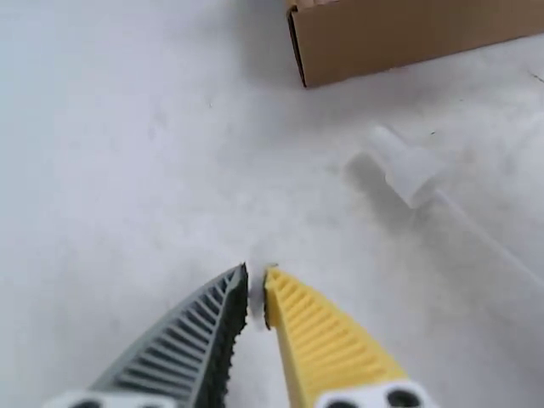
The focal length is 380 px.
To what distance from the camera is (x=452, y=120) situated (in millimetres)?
206

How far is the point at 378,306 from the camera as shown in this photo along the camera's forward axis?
0.564ft

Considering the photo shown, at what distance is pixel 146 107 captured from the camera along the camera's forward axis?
0.832ft

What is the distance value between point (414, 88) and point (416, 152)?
0.057 metres

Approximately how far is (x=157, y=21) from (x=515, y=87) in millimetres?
254

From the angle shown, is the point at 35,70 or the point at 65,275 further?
the point at 35,70

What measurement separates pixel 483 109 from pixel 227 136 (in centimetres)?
14.2

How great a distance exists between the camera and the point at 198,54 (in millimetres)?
272

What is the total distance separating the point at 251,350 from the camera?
171 millimetres

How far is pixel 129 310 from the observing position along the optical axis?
0.631ft

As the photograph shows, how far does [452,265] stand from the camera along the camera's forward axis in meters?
0.174

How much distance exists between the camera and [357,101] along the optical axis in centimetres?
22.5

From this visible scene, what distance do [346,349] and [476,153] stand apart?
0.146m

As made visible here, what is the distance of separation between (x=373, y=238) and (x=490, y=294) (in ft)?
0.177

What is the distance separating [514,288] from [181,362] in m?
0.146

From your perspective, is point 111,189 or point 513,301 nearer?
point 513,301

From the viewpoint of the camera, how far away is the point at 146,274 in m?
0.199

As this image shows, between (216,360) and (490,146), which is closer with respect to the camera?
(216,360)

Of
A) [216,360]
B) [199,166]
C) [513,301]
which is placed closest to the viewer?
[216,360]

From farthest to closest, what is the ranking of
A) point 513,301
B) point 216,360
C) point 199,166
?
point 199,166, point 513,301, point 216,360

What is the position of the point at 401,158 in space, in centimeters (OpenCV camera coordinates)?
(6.1, -2.2, 18.3)

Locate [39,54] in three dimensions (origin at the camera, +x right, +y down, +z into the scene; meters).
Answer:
(-0.184, -0.118, 0.302)

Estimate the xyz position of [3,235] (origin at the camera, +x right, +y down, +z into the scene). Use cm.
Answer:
(-16.3, 1.9, 23.3)
